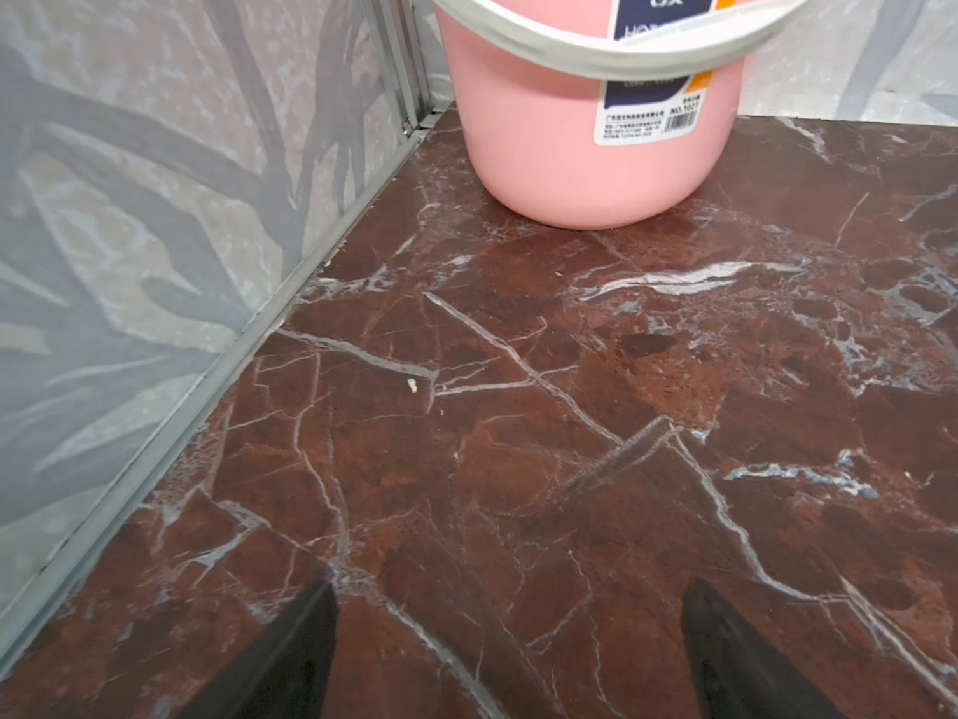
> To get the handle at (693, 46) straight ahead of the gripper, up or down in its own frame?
Up.
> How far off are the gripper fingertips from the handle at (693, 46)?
195 millimeters.
